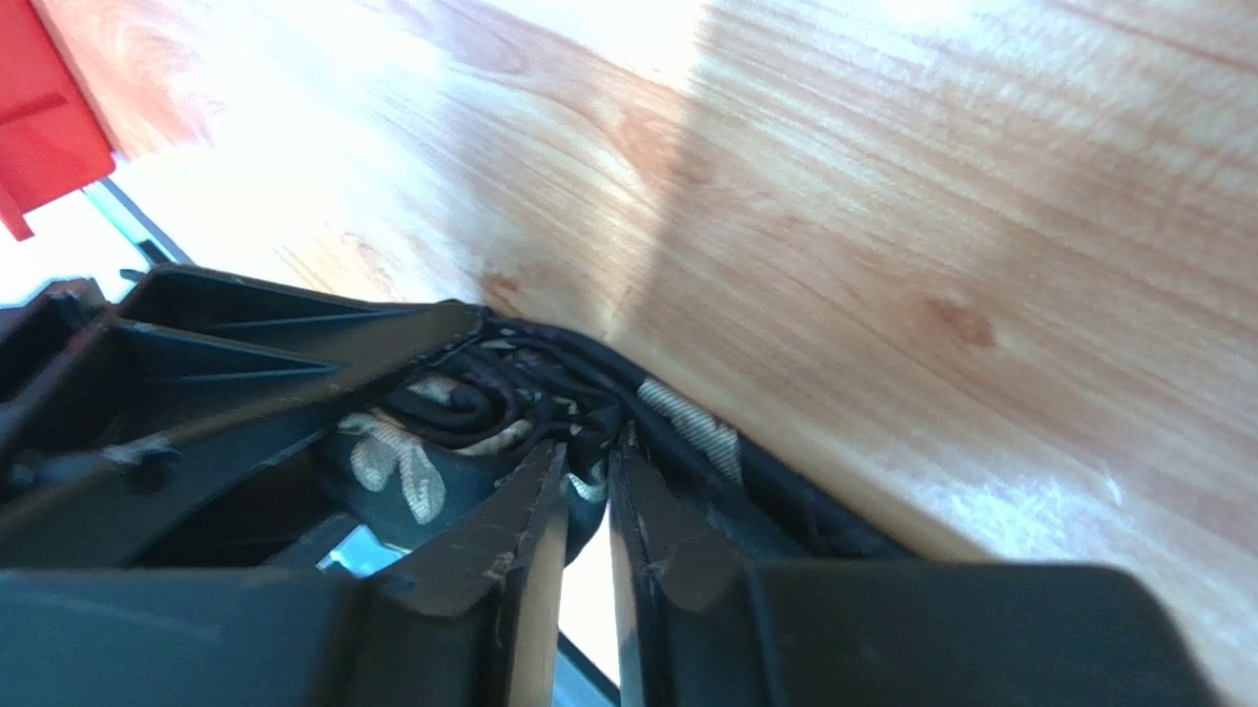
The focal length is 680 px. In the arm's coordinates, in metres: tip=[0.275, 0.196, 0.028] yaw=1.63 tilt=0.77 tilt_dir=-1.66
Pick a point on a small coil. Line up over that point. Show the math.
Small coil: at (441, 418)
Where the gripper would land: (581, 453)
Offset right in the image ≈ -0.026 m
Offset up in the image ≈ 0.006 m
Image right, in the arm's axes = (cos(yaw), sin(yaw)) = (cos(1.63), sin(1.63)) = (-0.059, 0.998)
Image up, in the arm's axes = (-sin(yaw), cos(yaw)) = (-0.998, -0.059)
Move = offset right × image right + offset up × image up = -0.026 × (-0.059, 0.998) + 0.006 × (-0.998, -0.059) = (-0.004, -0.026) m
New position = tip + move = (0.275, 0.196) + (-0.004, -0.026) = (0.271, 0.170) m
Distance to move = √((-0.004)² + (-0.026)²) = 0.026 m
Lined up to begin with (within 0.02 m)? 0.026 ≥ 0.02, so no
